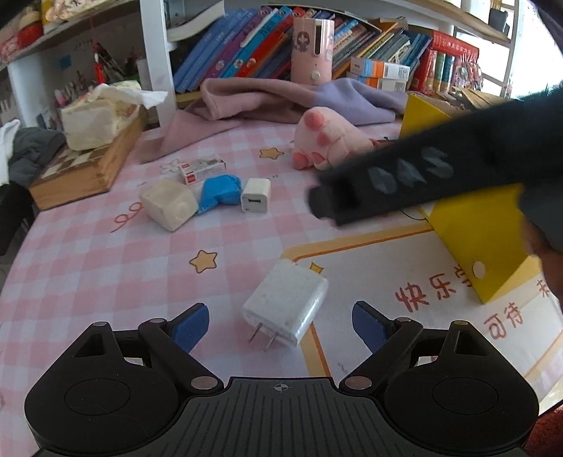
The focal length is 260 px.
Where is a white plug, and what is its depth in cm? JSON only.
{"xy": [287, 306], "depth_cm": 16.8}
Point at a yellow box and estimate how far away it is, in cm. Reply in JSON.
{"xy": [482, 239], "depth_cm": 18.9}
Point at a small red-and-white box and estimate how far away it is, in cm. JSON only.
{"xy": [201, 171], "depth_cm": 30.4}
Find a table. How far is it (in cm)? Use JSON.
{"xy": [106, 267], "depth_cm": 21.7}
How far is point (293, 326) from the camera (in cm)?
16.0
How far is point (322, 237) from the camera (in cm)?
24.7
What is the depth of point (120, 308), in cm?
18.9
